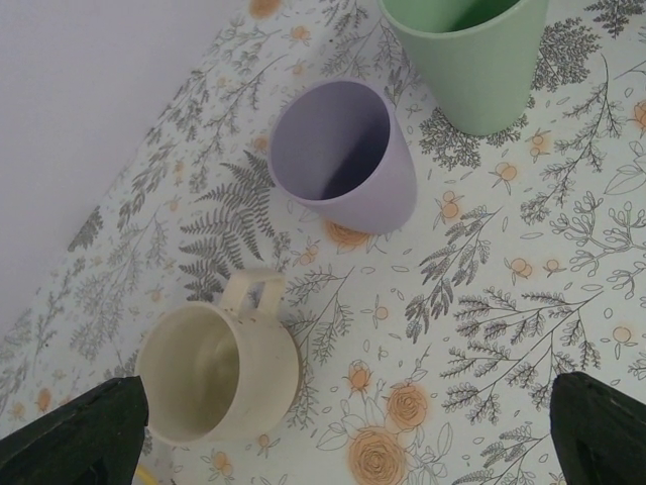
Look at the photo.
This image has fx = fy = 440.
Does the mint-green tumbler at x=469, y=39 fall short of being as close to the camera as the lavender tumbler at x=339, y=166? Answer in JSON. -> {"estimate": "no"}
From this camera angle, which side of the lavender tumbler at x=339, y=166 should you search to find the mint-green tumbler at x=469, y=39: left or right? Answer in JSON. -> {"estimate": "right"}
If the camera pans right, will the mint-green tumbler at x=469, y=39 drift toward the middle of the frame? Answer in JSON. -> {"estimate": "yes"}
